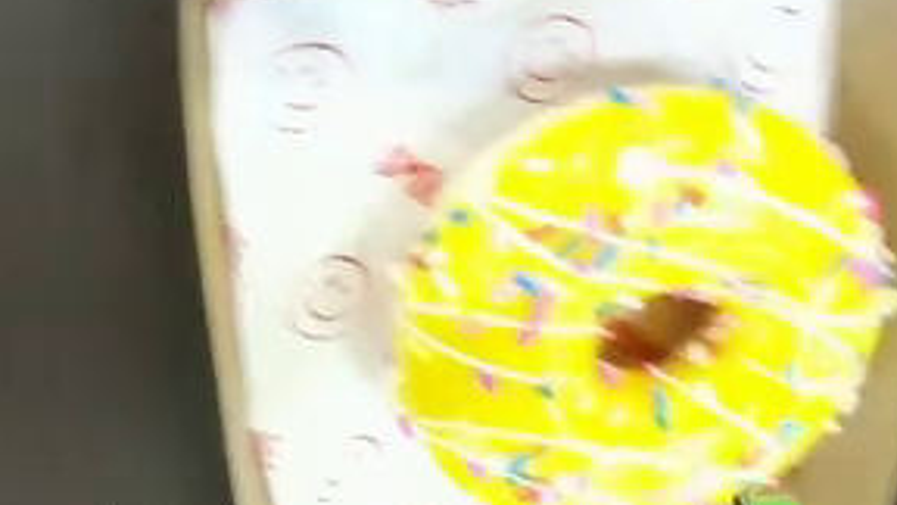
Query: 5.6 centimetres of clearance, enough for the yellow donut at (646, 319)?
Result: No.
